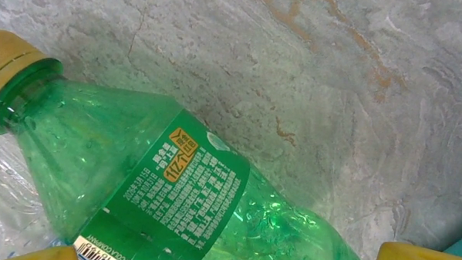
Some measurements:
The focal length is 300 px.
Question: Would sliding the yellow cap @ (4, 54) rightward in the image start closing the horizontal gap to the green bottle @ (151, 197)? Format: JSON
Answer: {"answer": "yes"}

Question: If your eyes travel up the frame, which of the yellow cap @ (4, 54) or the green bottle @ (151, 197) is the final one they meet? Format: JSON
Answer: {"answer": "the yellow cap"}

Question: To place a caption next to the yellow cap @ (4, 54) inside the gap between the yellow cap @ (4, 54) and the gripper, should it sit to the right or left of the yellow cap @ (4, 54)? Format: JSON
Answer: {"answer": "right"}

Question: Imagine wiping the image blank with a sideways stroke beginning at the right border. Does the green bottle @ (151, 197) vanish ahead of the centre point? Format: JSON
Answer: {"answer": "no"}

